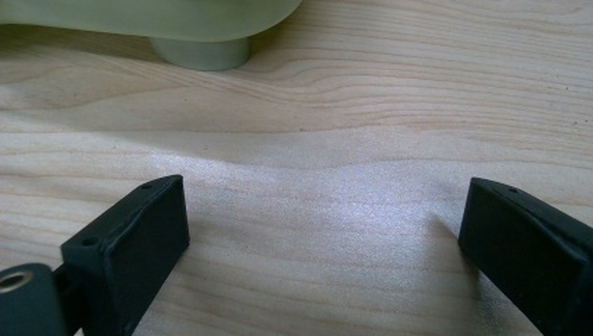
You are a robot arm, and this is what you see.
What's the camera's distance to the spot seen at (199, 53)? Answer: 12 cm
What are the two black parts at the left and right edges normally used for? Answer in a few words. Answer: Grasping and holding objects
point (228, 80) further from lens than point (327, 256)
Reply YES or NO. Answer: YES
Depth reading at point (548, 168)? Answer: 11 cm
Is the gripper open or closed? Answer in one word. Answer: Open
Order point (456, 161) and point (555, 52) by distance to the camera: which is closest? Answer: Point (456, 161)
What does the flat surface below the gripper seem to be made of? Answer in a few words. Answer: Light wood or wood-effect laminate
